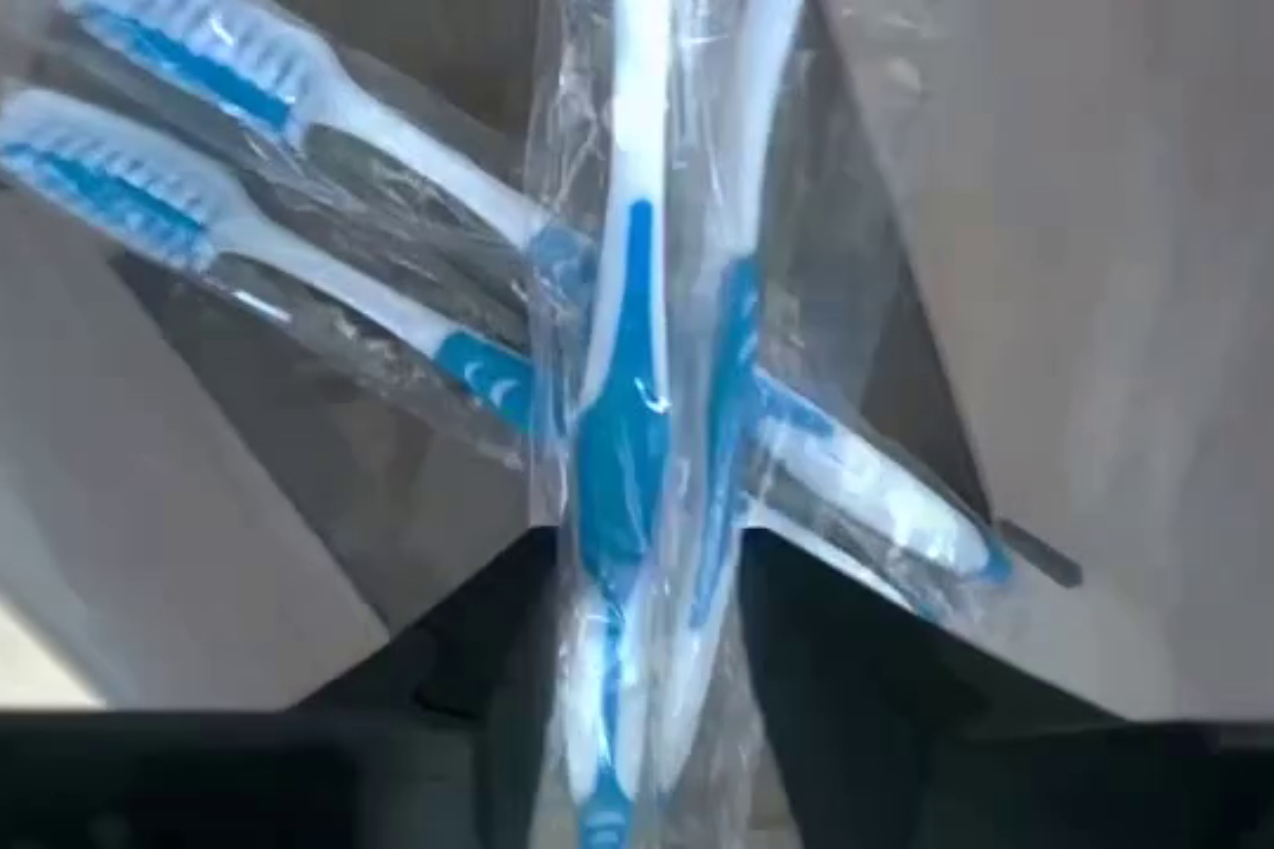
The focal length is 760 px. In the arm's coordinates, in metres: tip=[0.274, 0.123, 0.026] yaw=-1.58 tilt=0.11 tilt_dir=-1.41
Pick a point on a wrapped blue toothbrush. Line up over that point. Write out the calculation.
Wrapped blue toothbrush: pixel (614, 555)
Spot straight below the gripper: (653, 555)
Offset right in the picture ≈ -0.007 m
Offset up in the picture ≈ 0.003 m
Picture right, in the arm's axes = (cos(yaw), sin(yaw)) = (cos(-1.58), sin(-1.58)) = (-0.009, -1.000)
Picture up, in the arm's axes = (-sin(yaw), cos(yaw)) = (1.000, -0.009)
Move = offset right * picture right + offset up * picture up = -0.007 * (-0.009, -1.000) + 0.003 * (1.000, -0.009) = (0.003, 0.007) m
New position = tip + move = (0.274, 0.123) + (0.003, 0.007) = (0.277, 0.130) m
Length of the move = sqrt(0.003^2 + 0.007^2) = 0.008 m
Lined up before the move (within 0.02 m)? 0.008 < 0.02, so yes
